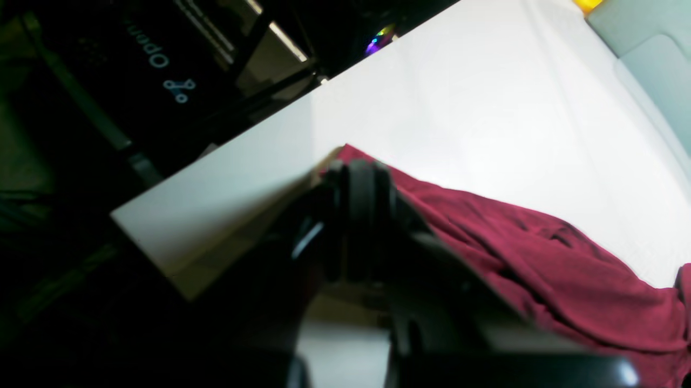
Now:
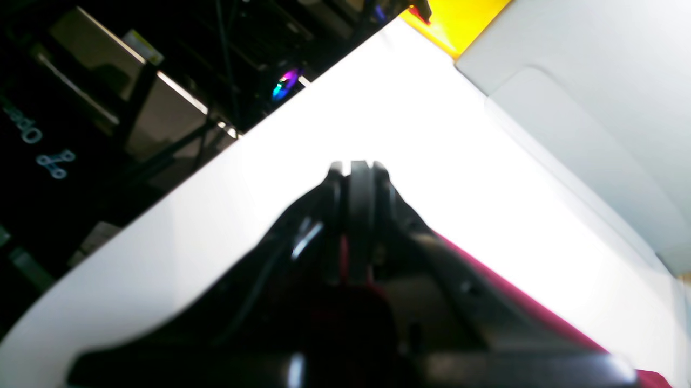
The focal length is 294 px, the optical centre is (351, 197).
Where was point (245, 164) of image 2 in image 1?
[374, 79]
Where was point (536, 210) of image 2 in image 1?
[661, 187]
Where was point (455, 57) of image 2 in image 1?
[587, 10]
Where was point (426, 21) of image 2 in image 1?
out of view
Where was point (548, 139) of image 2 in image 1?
[684, 114]
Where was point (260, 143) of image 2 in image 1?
[387, 63]
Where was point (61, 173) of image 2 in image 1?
[183, 98]
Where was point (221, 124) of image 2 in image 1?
[314, 72]
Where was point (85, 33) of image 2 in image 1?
out of view
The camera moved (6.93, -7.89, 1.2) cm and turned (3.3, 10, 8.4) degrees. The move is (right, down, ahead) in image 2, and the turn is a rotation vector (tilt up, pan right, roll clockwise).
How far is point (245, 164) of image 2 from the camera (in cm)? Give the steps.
In image 1: (374, 79)
Lens distortion: small
Without the rotation = (374, 79) rotated by (-3.3, -10, -8.4) degrees = (307, 99)
Disparity in y = 99 - 164 = -65 px
Pixels from centre = 99 - 197 = -98 px
Depth = (focal length * move down - pixels from centre * move ahead) / disparity = (294 * (-7.89) - (-98) * 1.2) / (-65) = (-2319.66 - (-117.6)) / (-65) = -2202.06 / (-65) = 33.9 cm
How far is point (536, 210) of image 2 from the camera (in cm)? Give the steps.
In image 1: (661, 187)
Lens distortion: too large to triangulate
Depth by eye ~ 54.1 cm
